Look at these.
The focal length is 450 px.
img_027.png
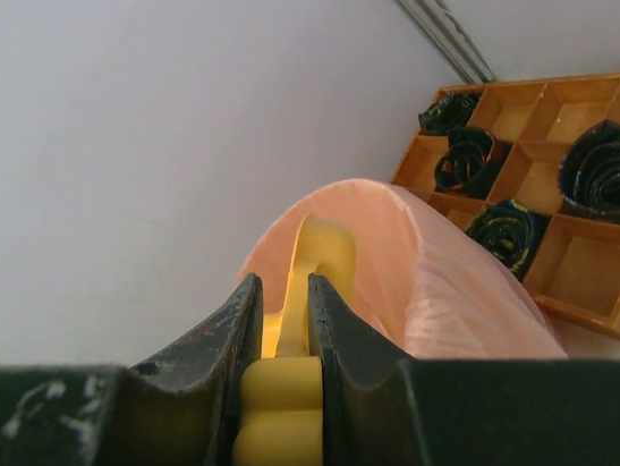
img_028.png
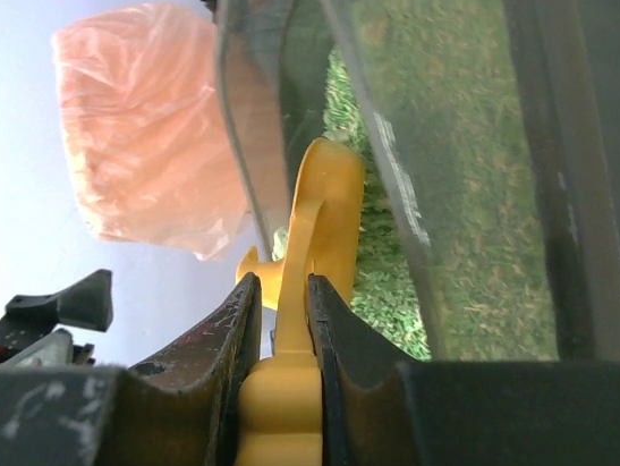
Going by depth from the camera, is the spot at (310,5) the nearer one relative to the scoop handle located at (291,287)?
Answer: no
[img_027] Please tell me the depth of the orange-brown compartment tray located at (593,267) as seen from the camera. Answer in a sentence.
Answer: By my estimate, the orange-brown compartment tray located at (593,267) is 0.435m from the camera.
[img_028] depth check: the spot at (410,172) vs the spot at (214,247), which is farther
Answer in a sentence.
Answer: Comparing the spot at (214,247) and the spot at (410,172), the more distant object is the spot at (214,247).
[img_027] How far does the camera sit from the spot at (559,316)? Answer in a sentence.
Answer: The distance from the camera to the spot at (559,316) comes out to 0.427m.
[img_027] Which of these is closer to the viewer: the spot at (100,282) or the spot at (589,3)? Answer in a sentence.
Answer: Between the spot at (100,282) and the spot at (589,3), the one that comes first in depth is the spot at (589,3).
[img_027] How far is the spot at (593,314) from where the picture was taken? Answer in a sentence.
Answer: The camera sees the spot at (593,314) at a depth of 0.383m.
